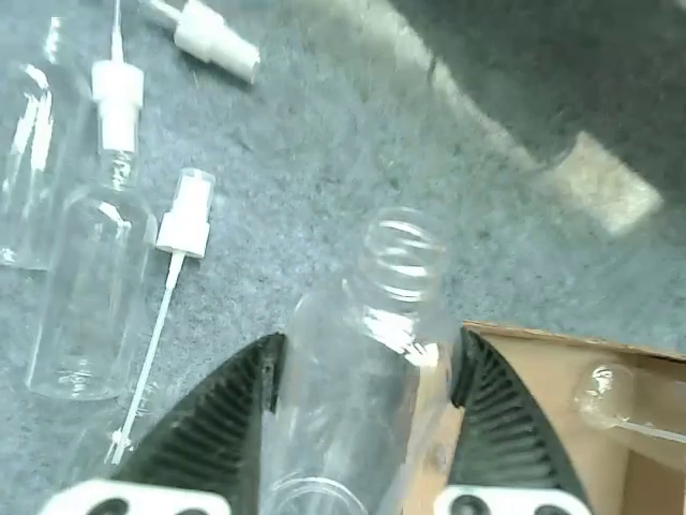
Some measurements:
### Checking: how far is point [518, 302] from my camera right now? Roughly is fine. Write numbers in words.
eleven inches

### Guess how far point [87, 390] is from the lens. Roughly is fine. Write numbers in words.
ten inches

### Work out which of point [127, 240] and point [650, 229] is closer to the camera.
point [127, 240]

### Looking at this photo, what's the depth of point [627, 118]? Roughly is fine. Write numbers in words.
eleven inches

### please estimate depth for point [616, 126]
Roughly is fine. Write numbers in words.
eleven inches

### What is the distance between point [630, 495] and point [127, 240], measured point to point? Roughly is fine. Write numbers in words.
twelve inches

